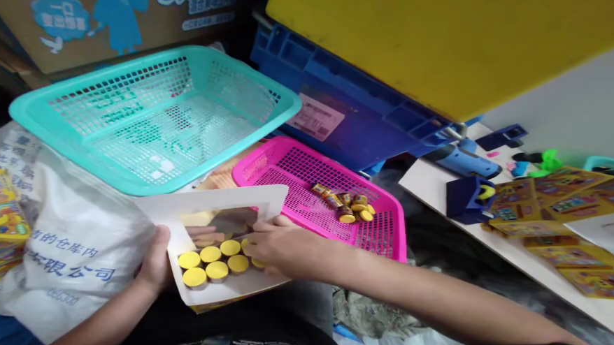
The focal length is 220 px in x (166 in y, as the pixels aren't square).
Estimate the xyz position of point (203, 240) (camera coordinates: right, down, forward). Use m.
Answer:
(-0.156, 0.137, 0.296)

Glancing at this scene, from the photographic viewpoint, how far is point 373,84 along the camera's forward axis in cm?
39.4

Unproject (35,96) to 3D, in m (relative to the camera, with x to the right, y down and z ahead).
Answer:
(-0.331, -0.131, 0.213)

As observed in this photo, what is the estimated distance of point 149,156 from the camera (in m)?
0.321

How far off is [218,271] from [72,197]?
0.239 m

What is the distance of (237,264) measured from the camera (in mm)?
282

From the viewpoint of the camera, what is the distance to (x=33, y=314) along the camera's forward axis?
0.172m

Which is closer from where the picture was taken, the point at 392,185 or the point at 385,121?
the point at 385,121

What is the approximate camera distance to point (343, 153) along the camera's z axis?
1.894ft

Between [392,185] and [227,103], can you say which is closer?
[227,103]

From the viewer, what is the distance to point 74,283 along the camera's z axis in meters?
0.195

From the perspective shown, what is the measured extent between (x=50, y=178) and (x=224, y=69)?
37.7 cm

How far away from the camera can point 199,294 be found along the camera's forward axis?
263 mm

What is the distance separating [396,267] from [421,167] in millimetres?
581

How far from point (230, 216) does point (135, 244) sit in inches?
6.91

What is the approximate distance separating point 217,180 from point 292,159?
205 mm

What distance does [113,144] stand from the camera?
12.08 inches

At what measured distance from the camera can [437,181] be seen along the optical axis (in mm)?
736

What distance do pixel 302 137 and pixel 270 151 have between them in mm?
105

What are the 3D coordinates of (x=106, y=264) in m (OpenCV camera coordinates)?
(-0.273, 0.166, 0.224)
